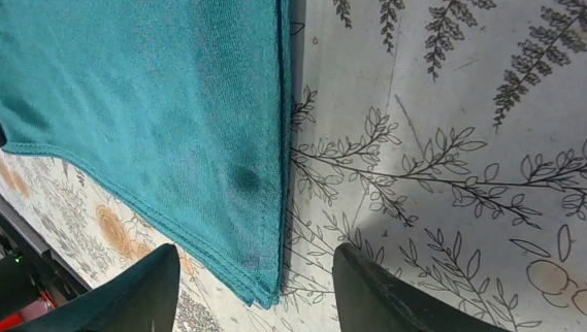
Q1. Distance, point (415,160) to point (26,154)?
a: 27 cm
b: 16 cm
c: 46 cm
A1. a

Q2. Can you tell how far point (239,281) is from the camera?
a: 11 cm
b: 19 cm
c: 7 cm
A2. b

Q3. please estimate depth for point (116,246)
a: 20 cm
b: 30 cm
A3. b

